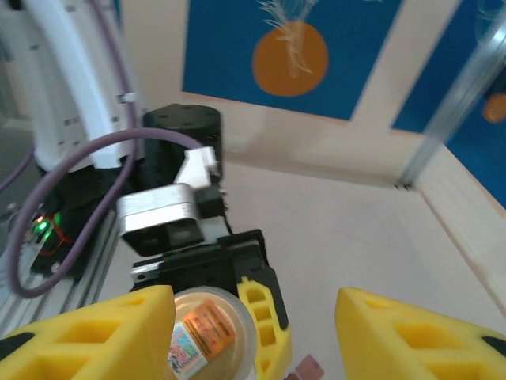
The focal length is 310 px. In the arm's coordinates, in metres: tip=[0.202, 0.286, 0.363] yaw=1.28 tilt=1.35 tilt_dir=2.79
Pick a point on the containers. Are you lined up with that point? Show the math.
Containers: at (308, 369)
Spot straight below the gripper: (229, 358)
Gap right in the image ≈ 0.143 m
Gap up in the image ≈ 0.101 m (measured parallel to the ground, though from here the point appears below the landing spot)
Image right, in the arm's axes = (cos(yaw), sin(yaw)) = (cos(1.28), sin(1.28)) = (0.287, 0.958)
Image up, in the arm's axes = (-sin(yaw), cos(yaw)) = (-0.958, 0.287)
Move = gap right · image right + gap up · image up = 0.143 · (0.287, 0.958) + 0.101 · (-0.958, 0.287) = (-0.056, 0.166) m
New position = tip + move = (0.202, 0.286) + (-0.056, 0.166) = (0.146, 0.452) m
Distance to move = √((-0.056)² + 0.166²) = 0.175 m
Lined up (within 0.02 m)? 0.175 ≥ 0.02, so no
